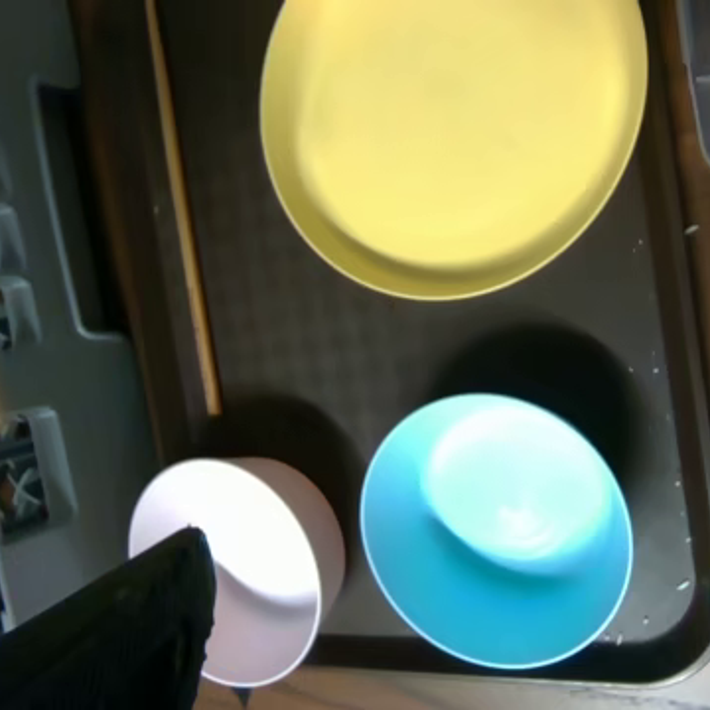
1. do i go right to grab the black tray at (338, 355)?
no
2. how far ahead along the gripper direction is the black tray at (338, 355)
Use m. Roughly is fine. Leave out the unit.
0.24
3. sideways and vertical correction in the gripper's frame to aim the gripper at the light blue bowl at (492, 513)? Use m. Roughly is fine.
0.02 to the right, 0.13 down
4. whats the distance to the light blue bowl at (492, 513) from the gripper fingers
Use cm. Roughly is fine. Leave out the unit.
23
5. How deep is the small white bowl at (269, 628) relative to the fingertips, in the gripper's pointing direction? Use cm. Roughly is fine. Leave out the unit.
19
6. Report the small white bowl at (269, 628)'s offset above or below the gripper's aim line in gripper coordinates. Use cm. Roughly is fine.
22 down
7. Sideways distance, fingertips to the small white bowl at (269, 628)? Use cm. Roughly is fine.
10 to the left
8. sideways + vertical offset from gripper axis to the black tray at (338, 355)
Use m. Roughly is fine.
0.06 to the left, 0.07 down
